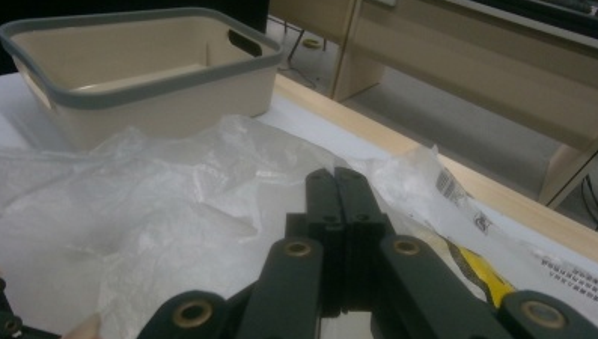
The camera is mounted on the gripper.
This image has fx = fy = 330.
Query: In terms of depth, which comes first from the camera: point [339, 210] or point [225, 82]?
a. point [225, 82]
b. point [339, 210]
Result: b
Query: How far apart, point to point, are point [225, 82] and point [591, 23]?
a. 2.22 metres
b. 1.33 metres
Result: b
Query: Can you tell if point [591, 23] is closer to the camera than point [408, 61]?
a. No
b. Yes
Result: b
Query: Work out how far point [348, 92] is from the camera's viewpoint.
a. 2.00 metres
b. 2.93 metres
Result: a
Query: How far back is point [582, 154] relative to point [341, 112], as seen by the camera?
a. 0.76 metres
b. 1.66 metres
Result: a
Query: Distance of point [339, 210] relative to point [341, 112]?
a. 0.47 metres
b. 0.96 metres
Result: a
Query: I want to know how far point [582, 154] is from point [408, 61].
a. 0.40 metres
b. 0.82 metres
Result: b
